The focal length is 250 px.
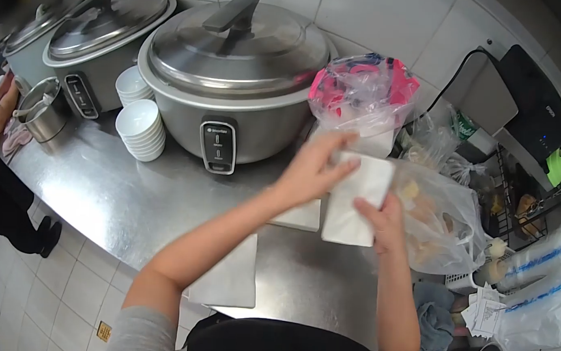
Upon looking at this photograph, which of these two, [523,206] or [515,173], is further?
[515,173]

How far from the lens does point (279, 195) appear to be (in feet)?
1.027

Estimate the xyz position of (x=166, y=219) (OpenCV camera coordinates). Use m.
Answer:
(-0.258, 0.094, 0.518)

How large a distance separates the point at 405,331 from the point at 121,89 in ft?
2.616

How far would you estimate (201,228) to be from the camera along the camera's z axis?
301 mm

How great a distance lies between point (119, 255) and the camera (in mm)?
446

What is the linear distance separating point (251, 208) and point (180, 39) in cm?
35.3

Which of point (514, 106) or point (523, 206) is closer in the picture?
point (514, 106)

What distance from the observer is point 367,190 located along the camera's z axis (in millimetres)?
343

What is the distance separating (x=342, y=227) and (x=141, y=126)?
1.597ft

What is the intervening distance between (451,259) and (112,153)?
2.930ft

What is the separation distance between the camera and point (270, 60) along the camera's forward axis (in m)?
0.435

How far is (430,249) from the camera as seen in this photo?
477 mm

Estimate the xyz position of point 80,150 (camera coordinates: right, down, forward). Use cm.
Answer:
(-57.9, -8.8, 54.9)

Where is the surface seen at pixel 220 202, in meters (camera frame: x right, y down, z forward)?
(-0.141, 0.062, 0.571)

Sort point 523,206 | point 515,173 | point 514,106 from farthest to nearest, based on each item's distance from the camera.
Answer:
point 515,173 → point 523,206 → point 514,106

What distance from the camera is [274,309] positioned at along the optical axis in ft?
1.513

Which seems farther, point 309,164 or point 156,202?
point 156,202

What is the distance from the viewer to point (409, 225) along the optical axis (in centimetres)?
48.8

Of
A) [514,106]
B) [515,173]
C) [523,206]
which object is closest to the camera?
[514,106]

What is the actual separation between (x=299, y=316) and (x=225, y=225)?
29.6 cm

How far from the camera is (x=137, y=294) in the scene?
0.809 feet

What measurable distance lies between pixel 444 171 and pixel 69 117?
48.32 inches
